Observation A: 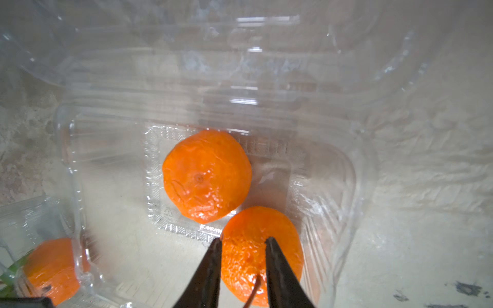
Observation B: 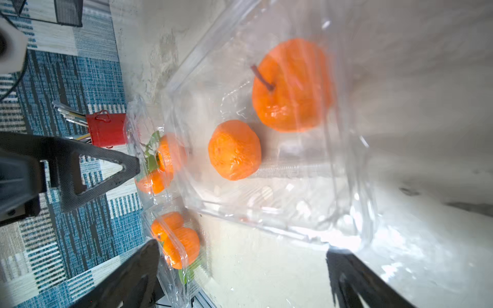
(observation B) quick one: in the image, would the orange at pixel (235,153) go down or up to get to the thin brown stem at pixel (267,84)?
up
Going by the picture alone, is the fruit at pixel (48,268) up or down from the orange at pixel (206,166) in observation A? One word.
down
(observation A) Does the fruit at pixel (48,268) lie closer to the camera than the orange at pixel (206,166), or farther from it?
farther
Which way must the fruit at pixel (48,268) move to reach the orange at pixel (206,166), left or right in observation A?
right
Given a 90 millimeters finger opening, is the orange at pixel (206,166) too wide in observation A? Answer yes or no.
no
